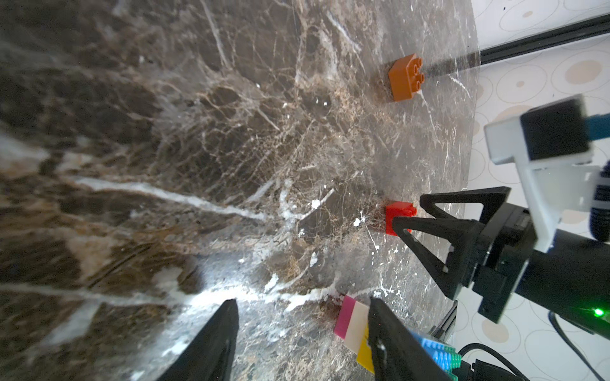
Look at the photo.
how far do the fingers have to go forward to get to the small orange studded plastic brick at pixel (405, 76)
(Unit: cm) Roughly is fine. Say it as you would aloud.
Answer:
eighteen centimetres
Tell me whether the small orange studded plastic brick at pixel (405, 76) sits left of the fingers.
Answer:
no
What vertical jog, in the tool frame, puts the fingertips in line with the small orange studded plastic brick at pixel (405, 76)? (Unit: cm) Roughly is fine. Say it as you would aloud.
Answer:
up by nine centimetres
